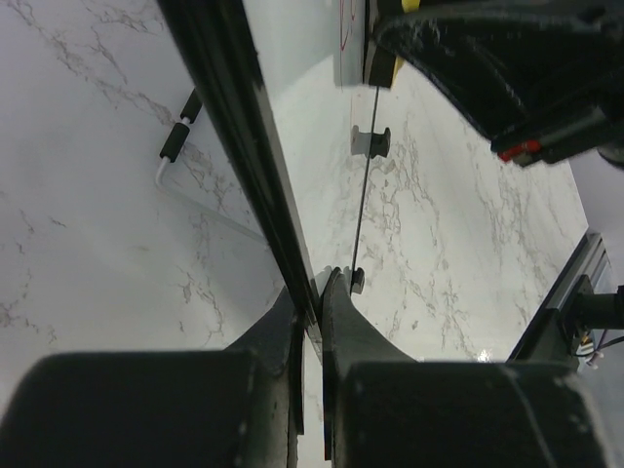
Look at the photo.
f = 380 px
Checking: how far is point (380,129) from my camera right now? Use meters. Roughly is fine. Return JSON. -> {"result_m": 0.41}
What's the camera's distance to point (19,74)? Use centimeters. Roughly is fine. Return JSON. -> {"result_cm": 21}
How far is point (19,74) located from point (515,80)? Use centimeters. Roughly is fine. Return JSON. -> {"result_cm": 26}
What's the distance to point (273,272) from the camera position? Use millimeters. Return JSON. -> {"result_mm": 293}
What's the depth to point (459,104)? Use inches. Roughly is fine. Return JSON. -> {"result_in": 8}
